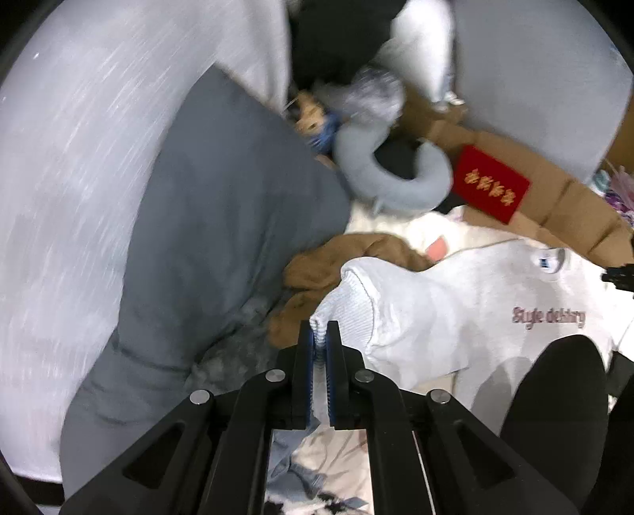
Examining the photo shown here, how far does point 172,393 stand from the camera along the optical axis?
0.313m

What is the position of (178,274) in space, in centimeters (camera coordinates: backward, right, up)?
(-32.9, -20.9, -1.2)

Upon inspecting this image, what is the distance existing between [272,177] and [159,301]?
27.3 cm

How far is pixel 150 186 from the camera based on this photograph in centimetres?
28.6

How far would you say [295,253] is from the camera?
479 mm

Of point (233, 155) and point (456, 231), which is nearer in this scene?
point (233, 155)

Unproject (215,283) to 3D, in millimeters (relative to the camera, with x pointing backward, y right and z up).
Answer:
(-378, -166, -28)

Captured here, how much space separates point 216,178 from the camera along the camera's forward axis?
330mm

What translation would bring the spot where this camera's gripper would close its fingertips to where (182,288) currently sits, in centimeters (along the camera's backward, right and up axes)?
(-20.7, -20.8, 0.1)

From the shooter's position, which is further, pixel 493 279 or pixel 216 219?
pixel 493 279

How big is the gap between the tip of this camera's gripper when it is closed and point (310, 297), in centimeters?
32.4

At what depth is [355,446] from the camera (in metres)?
0.449

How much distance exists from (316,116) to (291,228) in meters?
0.270

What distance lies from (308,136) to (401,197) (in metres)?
0.245

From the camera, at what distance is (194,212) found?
324 mm

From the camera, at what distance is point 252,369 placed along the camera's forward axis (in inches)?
15.22

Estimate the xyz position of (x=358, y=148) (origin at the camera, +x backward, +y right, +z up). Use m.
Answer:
(-0.492, 0.093, 0.262)

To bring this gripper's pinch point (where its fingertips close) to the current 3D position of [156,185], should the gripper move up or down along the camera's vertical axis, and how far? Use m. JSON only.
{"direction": "up", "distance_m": 0.153}

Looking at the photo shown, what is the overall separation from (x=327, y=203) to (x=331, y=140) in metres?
0.184

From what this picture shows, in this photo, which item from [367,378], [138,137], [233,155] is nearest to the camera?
[367,378]

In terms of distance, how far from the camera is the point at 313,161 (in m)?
0.459

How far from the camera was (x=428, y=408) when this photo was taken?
62 mm

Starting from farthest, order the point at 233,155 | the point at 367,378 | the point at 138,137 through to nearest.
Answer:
the point at 233,155
the point at 138,137
the point at 367,378

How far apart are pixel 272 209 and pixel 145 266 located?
23.3 centimetres

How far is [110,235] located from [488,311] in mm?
759

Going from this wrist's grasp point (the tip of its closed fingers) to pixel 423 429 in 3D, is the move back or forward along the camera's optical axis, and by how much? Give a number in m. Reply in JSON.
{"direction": "back", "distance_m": 0.070}

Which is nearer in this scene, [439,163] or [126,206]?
[126,206]
